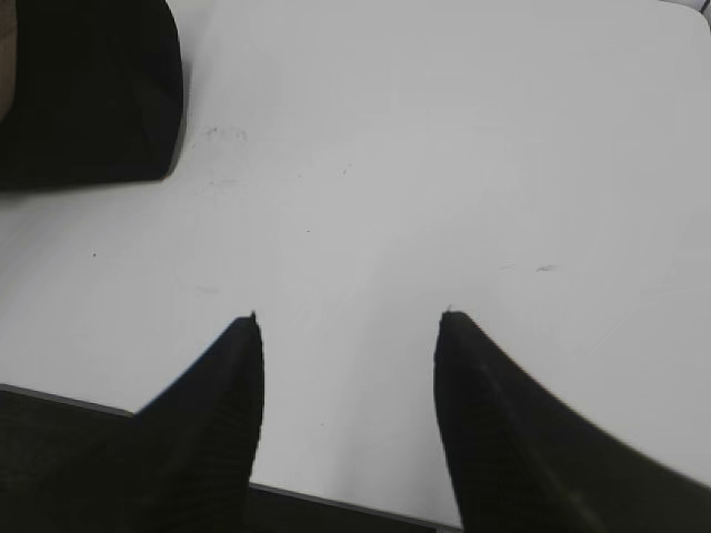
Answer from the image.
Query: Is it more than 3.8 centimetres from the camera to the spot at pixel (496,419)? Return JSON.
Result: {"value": true}
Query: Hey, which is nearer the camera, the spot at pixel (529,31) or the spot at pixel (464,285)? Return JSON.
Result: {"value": "spot at pixel (464,285)"}
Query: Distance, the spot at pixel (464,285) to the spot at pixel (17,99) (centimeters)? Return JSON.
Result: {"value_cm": 31.7}
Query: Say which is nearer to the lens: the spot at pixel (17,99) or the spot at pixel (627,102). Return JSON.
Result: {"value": "spot at pixel (17,99)"}
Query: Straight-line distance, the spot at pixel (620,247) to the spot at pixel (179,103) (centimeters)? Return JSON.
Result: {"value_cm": 34.0}
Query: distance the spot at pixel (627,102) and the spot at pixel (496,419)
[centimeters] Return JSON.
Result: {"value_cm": 46.7}
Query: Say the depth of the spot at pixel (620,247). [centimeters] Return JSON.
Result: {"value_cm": 39.5}
